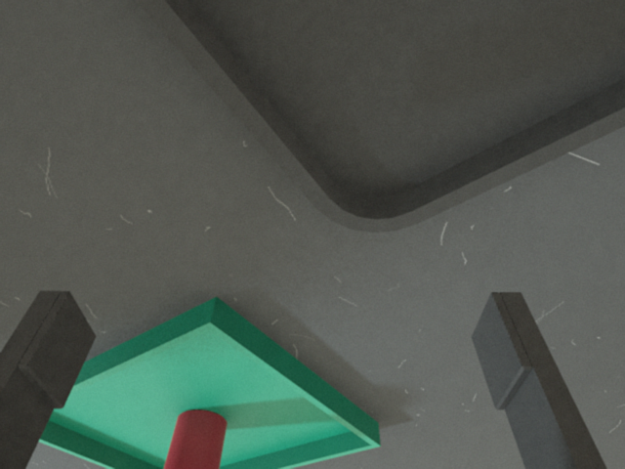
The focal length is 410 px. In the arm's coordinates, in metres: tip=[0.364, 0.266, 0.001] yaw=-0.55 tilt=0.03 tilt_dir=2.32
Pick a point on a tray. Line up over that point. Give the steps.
Tray: pixel (210, 381)
Spot straight below the gripper: (297, 169)
Gap right in the picture ≈ -0.058 m
Gap up in the picture ≈ -0.159 m
Picture right, in the arm's axes = (cos(yaw), sin(yaw)) = (cos(-0.55), sin(-0.55)) = (0.853, -0.523)
Picture up, in the arm's axes = (-sin(yaw), cos(yaw)) = (0.523, 0.853)
Move = gap right · picture right + gap up · picture up = -0.058 · (0.853, -0.523) + (-0.159) · (0.523, 0.853) = (-0.133, -0.105) m
Goal = tip + move = (0.364, 0.266) + (-0.133, -0.105) = (0.231, 0.161) m
Length of the move = √((-0.133)² + (-0.105)²) = 0.169 m
Lined up to begin with (within 0.02 m)? 0.169 ≥ 0.02, so no
